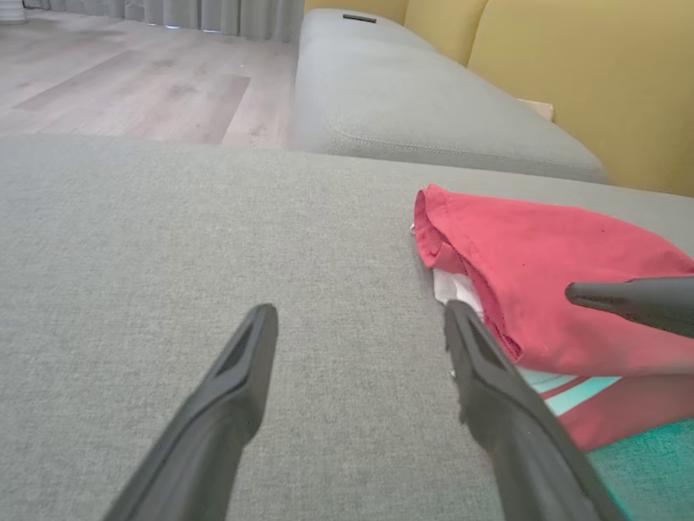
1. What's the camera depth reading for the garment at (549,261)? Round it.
27 cm
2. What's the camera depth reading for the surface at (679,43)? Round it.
70 cm
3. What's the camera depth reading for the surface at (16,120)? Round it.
140 cm
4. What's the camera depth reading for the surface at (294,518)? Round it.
17 cm
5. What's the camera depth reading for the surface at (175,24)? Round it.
342 cm
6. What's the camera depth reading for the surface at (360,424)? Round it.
20 cm
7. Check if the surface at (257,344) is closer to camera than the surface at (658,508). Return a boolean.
True
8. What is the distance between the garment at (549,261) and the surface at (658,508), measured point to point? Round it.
14 cm
